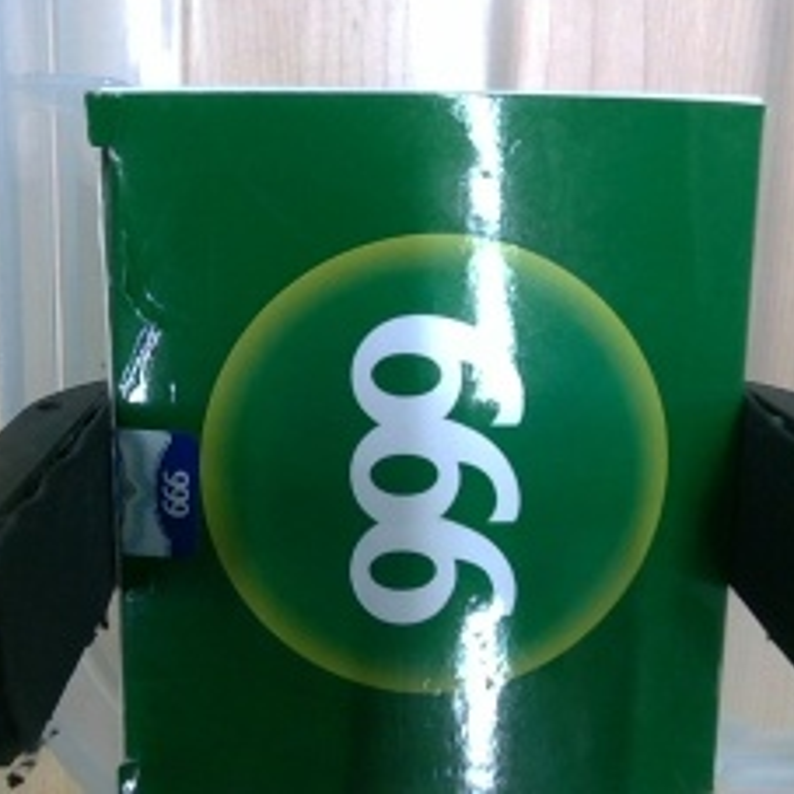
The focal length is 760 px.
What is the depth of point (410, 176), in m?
0.079
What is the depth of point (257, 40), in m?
0.184
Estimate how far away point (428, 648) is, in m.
0.086
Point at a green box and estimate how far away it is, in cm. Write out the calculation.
Pixel: (424, 445)
Endpoints: (120, 442), (732, 442)
Size in the image = 732 - 120 = 612 px
Real size ~ 6.9 cm
Distance = focal length * real size / size in the image = 760 * 6.9 / 612 = 8.6 cm
